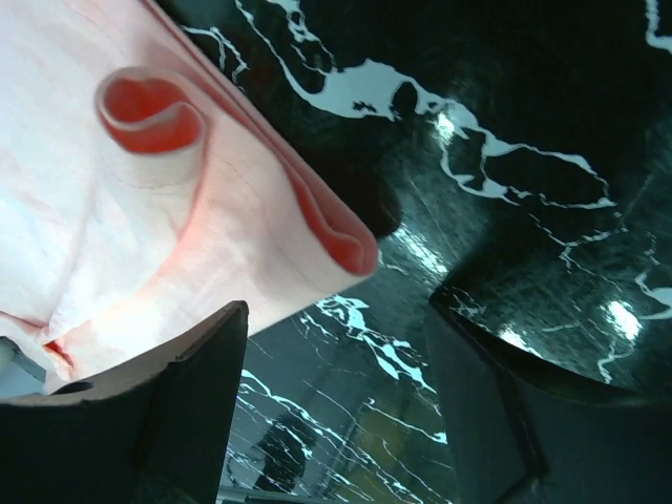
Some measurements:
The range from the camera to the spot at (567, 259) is 0.112m.
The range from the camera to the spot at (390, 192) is 0.124m.
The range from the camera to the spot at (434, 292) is 0.144m.
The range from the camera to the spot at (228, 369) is 0.121m.
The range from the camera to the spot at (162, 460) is 0.076m.
